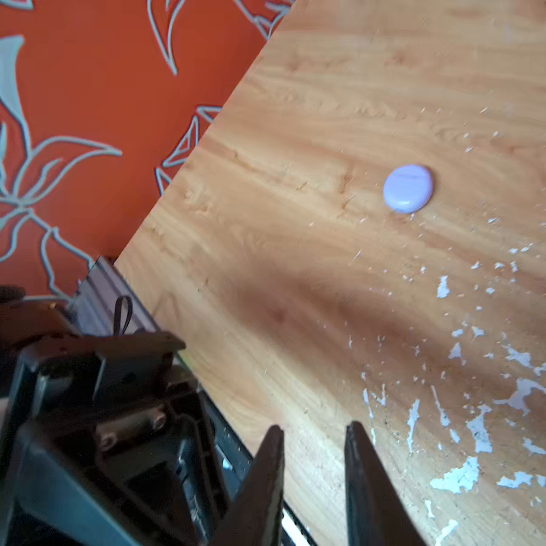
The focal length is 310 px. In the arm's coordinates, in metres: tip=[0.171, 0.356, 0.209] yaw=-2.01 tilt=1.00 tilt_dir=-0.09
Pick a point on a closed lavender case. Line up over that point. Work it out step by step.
Closed lavender case: pixel (408, 188)
Where the gripper would land: (422, 425)
Gap right in the picture ≈ 0.022 m (as if seen from straight overhead; perspective puts the point's pixel left of the landing spot)
Gap up in the picture ≈ 0.203 m
Picture right, in the arm's axes = (cos(yaw), sin(yaw)) = (cos(-2.01), sin(-2.01)) = (-0.425, -0.905)
Picture up, in the arm's axes = (-sin(yaw), cos(yaw)) = (0.905, -0.425)
Move = gap right × picture right + gap up × picture up = 0.022 × (-0.425, -0.905) + 0.203 × (0.905, -0.425) = (0.174, -0.106) m
New position = tip + move = (0.171, 0.356) + (0.174, -0.106) = (0.345, 0.250) m
Distance to move = √(0.174² + (-0.106)²) = 0.204 m
Lined up before the move (within 0.02 m)? 0.204 ≥ 0.02, so no
